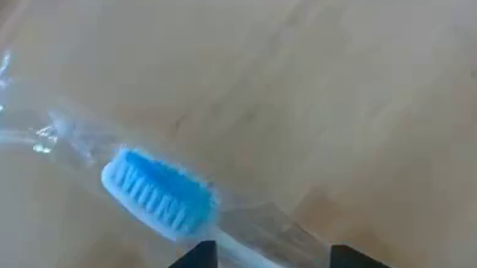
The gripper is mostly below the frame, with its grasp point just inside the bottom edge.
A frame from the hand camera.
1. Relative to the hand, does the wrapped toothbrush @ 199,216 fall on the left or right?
left
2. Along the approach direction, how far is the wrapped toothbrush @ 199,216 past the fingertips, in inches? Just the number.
0.2
